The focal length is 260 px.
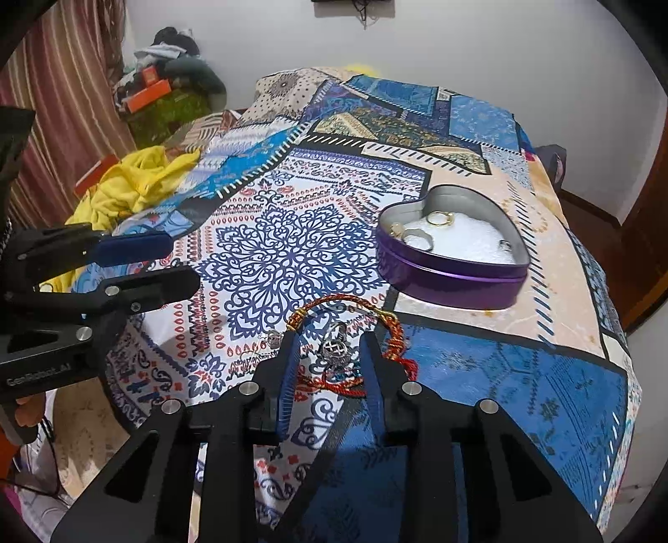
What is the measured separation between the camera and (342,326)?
0.477ft

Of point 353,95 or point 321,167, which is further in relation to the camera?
point 353,95

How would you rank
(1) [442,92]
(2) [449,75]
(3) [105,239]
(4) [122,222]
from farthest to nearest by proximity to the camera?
(2) [449,75], (1) [442,92], (4) [122,222], (3) [105,239]

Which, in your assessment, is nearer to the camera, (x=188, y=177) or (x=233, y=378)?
(x=233, y=378)

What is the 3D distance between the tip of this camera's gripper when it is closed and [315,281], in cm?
5.4

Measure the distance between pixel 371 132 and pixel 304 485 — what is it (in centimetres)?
35.5

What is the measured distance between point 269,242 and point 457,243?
14.0 cm

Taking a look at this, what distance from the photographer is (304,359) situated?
13.6cm

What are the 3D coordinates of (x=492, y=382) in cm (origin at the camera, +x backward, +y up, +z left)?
(-10.3, -5.4, -8.5)

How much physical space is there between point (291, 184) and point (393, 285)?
163 millimetres

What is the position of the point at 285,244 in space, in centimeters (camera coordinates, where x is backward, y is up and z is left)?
(-19.8, 2.4, 3.1)

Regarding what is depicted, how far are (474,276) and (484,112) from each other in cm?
67.0

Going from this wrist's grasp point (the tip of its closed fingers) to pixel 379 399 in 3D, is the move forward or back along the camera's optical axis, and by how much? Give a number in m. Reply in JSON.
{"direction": "back", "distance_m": 0.056}

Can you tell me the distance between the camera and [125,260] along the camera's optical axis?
0.116 m

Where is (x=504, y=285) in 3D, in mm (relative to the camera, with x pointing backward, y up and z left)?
(-120, -5, -101)

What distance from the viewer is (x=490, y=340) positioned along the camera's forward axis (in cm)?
11.9

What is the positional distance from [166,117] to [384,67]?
126.7 cm

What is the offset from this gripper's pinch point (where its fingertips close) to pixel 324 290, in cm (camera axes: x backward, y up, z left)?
(-3.6, 2.7, 0.1)

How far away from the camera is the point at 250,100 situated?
135.9 cm

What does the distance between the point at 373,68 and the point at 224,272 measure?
142.9cm

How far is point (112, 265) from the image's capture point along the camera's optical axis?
0.367 feet

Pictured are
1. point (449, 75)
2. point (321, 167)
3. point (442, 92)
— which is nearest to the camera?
point (321, 167)

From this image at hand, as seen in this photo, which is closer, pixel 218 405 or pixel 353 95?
pixel 218 405

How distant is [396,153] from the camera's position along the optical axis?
270mm

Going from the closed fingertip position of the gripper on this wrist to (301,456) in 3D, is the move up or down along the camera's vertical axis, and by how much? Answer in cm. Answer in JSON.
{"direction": "down", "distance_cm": 4.5}

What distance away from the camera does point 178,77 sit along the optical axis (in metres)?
1.014

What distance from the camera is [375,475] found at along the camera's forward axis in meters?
0.087
